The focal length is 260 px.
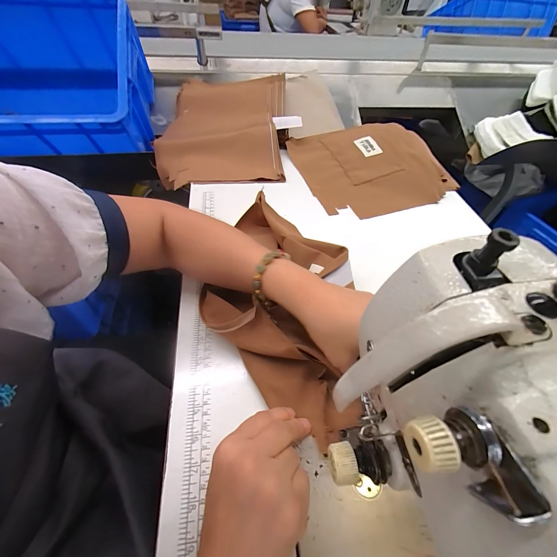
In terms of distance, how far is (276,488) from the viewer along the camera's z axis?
177 mm

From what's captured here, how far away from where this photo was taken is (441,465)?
77 millimetres

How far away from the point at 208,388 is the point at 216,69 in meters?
0.915

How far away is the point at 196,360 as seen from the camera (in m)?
0.304

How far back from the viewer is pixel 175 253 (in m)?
0.322

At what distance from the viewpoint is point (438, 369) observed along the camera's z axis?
4.17 inches

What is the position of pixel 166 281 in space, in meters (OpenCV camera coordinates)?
(-0.455, 0.013, 1.055)

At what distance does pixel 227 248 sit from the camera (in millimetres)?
297

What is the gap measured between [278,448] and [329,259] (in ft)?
0.735

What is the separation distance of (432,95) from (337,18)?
1250 millimetres

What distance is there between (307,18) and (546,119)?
1345mm

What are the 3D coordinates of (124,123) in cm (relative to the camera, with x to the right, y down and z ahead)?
(-30.1, -30.3, 50.9)

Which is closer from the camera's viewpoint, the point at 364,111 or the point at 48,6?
the point at 48,6

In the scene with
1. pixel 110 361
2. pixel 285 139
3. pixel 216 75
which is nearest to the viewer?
pixel 110 361

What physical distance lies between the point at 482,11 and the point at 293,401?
5.969ft

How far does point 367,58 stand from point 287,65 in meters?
0.276

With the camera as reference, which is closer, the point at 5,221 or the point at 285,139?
the point at 5,221

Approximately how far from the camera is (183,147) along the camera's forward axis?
56.6 centimetres

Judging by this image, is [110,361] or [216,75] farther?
[216,75]

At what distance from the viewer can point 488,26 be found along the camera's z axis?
3.635 ft

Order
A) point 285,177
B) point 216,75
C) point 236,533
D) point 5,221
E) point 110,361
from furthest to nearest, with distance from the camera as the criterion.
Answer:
1. point 216,75
2. point 285,177
3. point 110,361
4. point 5,221
5. point 236,533

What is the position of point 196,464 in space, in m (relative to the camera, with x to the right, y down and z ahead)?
(-0.077, 0.175, 0.245)

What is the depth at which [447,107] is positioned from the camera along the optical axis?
855 mm
